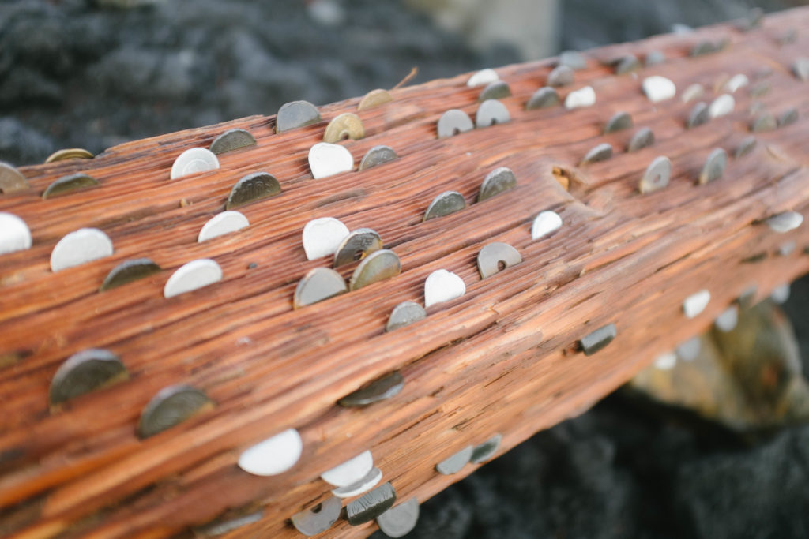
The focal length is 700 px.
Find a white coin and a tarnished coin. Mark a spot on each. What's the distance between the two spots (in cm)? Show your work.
White coin: pixel (272, 454), depth ≈ 21.3 cm
Tarnished coin: pixel (86, 375), depth ≈ 20.2 cm
Gap across the image ≈ 5.8 cm
Depth gap = 21.3 - 20.2 = 1.1 cm
Total distance = √(gap across the image² + depth gap²) = √(5.8² + 1.1²) = 5.9 cm
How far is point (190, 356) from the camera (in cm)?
22.0
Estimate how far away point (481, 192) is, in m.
0.295
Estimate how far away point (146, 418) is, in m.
0.199
